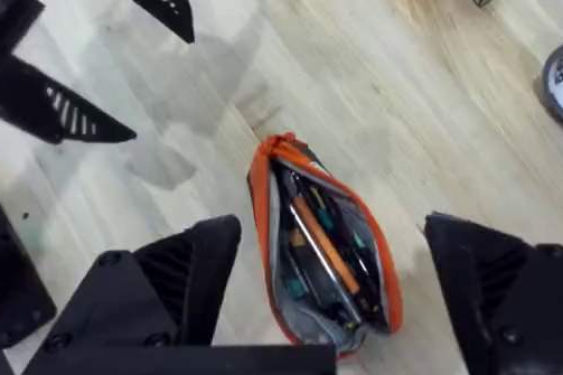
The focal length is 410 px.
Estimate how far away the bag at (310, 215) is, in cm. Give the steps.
Actual size ≈ 21.6 cm
Edges: (286, 135), (352, 352)
Size in pixels = √((352 − 286)² + (352 − 135)²) = 227 px
Depth = focal length × actual size ÷ size in pixels = 410 × 21.6 ÷ 227 = 39.0 cm
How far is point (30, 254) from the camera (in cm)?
46.1
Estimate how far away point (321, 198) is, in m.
0.42
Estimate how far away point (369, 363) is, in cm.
42.6
